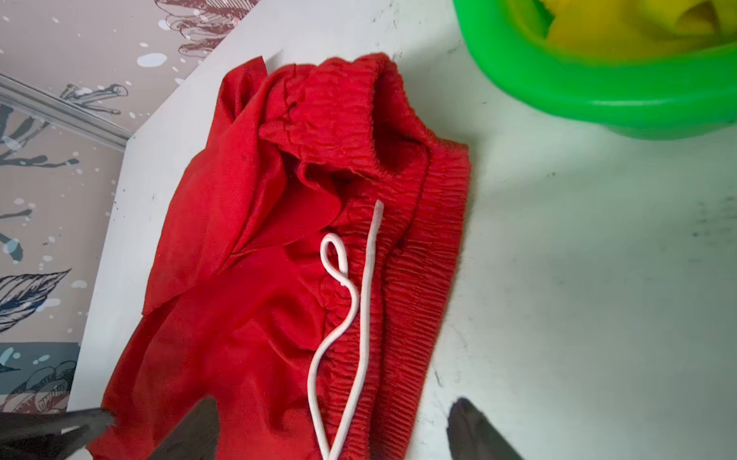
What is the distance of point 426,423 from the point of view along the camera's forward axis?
0.191 meters

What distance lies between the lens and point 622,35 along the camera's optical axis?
0.461ft

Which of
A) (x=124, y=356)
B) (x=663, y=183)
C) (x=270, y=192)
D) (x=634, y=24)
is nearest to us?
(x=634, y=24)

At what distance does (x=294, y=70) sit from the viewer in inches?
6.85

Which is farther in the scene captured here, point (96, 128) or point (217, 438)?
point (96, 128)

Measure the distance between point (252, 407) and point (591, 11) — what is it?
28.6cm

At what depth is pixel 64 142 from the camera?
0.664m

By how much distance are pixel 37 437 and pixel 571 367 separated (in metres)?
0.338

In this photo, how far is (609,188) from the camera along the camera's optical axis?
170 mm

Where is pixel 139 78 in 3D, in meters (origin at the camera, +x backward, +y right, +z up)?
(-0.618, -0.474, 0.294)

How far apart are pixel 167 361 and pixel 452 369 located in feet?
0.864

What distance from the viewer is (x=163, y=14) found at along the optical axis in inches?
20.13

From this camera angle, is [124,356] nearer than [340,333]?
No

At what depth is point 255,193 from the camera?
0.645ft

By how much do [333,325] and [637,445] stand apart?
0.154 m

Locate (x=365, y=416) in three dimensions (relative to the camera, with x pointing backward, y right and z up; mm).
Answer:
(-188, -3, -101)

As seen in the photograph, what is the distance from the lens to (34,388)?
550mm

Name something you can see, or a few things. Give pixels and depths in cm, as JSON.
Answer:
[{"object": "green basket", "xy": [622, 86], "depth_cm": 9.6}, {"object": "gathered waistband", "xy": [418, 265], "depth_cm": 20.4}]
